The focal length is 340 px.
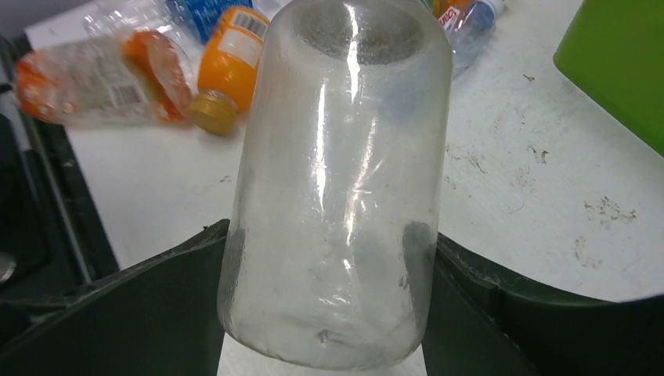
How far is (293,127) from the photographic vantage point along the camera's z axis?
0.322 feet

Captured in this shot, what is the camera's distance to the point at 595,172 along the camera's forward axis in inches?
11.42

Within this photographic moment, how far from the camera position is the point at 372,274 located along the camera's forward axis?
92 millimetres

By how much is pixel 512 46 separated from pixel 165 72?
35.7 cm

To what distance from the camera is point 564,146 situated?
304mm

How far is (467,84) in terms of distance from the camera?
13.63 inches

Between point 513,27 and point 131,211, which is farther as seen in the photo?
point 513,27

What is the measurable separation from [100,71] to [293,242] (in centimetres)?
32.1

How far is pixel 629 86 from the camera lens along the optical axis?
29.4 cm

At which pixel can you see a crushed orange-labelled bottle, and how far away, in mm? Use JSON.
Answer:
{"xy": [86, 78], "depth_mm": 315}

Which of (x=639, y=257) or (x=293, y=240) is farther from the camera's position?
(x=639, y=257)

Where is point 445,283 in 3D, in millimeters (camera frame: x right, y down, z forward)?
(33, 27, 97)

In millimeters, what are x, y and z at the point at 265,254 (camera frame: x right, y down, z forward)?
(-17, 18, 92)

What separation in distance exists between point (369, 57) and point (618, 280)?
269 mm

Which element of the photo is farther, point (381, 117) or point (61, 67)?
point (61, 67)

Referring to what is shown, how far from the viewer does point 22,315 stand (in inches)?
1.68

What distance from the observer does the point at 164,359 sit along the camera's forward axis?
3.05 inches

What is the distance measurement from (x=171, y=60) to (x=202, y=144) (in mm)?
79
